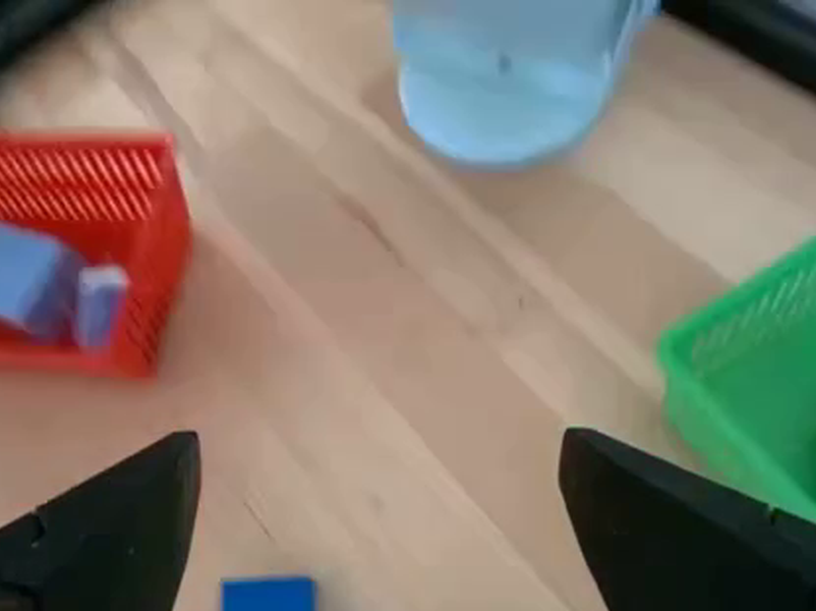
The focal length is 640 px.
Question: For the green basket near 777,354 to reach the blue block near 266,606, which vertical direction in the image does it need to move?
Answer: Down

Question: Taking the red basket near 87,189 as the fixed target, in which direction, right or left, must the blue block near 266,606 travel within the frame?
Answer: Left

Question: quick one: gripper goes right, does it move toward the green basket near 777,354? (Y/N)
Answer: Y

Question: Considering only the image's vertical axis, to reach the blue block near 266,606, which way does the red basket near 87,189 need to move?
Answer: Down

